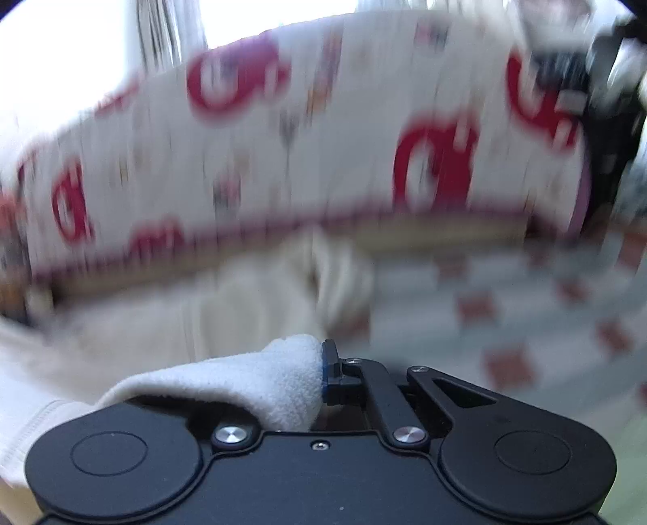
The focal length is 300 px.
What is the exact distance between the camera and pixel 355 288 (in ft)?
1.452

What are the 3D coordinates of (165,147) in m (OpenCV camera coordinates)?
(-0.337, -0.287, 0.552)

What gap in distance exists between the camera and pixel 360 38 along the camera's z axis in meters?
0.438

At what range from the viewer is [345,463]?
0.050 m

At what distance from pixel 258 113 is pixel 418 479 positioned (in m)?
0.610

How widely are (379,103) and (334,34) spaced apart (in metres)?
0.177

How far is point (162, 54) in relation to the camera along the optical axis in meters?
1.666

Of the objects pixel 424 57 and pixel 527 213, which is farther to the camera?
pixel 527 213

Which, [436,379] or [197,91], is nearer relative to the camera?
[436,379]

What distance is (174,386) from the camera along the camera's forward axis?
7.0 centimetres

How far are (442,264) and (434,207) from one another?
4.53 inches

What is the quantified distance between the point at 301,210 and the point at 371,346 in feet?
1.044

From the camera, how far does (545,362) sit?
294mm

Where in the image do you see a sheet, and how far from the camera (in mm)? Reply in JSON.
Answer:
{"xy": [526, 323], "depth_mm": 366}

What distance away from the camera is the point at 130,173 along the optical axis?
1.899 feet

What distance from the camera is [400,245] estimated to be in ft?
2.008

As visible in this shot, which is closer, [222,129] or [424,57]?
[424,57]

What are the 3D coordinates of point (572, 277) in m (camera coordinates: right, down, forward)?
(0.490, -0.003, 0.429)
